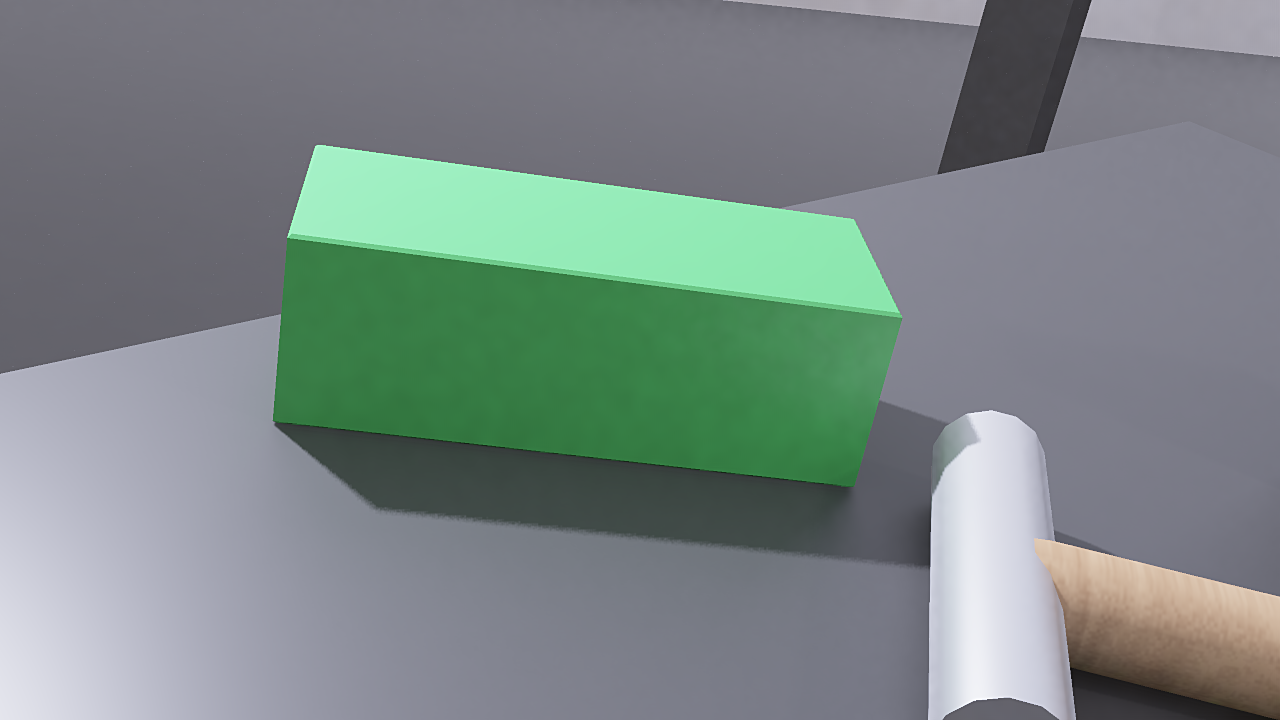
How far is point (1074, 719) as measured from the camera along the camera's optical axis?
0.284 metres

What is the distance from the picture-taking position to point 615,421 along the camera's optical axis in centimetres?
36.6

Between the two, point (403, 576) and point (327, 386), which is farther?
point (327, 386)

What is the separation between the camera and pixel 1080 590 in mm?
317

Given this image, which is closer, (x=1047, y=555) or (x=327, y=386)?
(x=1047, y=555)

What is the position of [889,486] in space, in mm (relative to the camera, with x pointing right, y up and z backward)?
(62, -31, -385)

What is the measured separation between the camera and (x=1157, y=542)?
15.12 inches

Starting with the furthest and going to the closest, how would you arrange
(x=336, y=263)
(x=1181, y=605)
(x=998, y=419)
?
1. (x=998, y=419)
2. (x=336, y=263)
3. (x=1181, y=605)

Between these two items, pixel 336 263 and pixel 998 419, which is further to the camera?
pixel 998 419

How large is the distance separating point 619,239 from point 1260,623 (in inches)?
6.39

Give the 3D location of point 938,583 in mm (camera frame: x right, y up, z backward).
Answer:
(61, -46, -321)

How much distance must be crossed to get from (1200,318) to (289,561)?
0.332 metres

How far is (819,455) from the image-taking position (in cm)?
37.5

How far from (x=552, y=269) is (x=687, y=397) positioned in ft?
0.150

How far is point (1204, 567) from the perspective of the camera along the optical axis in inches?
14.86

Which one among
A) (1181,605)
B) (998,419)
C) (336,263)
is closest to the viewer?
(1181,605)

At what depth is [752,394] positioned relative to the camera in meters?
0.366

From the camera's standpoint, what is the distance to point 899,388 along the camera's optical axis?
43.3 cm

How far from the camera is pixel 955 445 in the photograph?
1.194 feet

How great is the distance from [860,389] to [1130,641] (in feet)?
0.282

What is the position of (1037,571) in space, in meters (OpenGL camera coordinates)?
(0.080, -0.043, -0.315)

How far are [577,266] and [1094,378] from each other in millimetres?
188

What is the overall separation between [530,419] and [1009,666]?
5.13 inches
